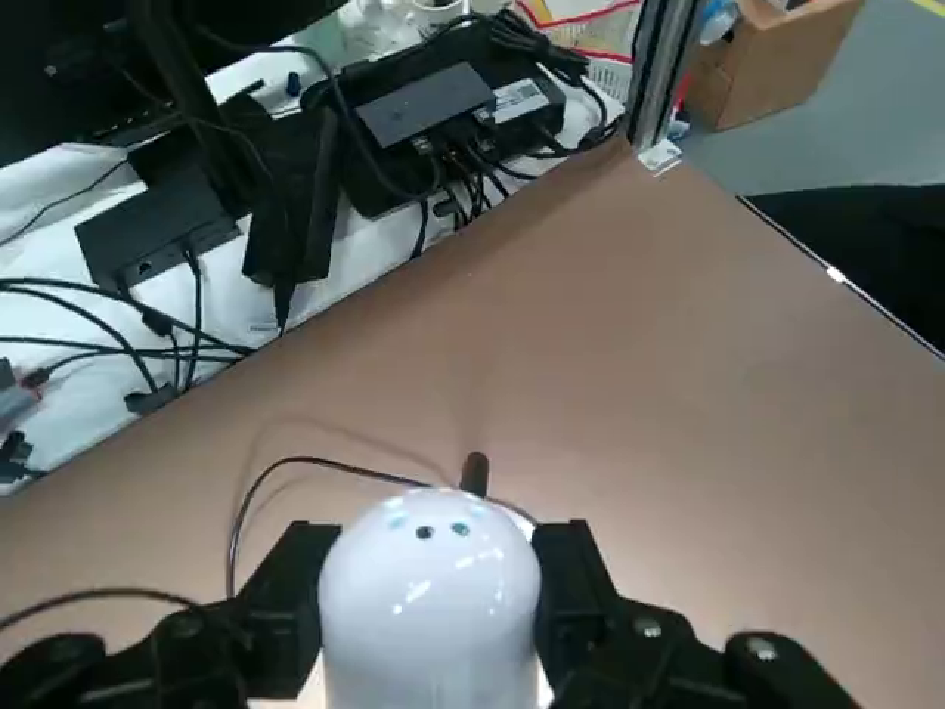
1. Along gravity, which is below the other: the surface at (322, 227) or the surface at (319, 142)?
surface at (322, 227)
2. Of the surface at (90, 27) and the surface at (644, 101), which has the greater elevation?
surface at (90, 27)
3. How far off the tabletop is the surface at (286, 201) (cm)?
6.1
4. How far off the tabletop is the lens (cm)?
47.3
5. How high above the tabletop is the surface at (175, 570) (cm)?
0.0
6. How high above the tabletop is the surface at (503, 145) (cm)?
2.5
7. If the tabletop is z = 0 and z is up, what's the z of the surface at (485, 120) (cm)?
5.5
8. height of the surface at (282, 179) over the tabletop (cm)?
6.1
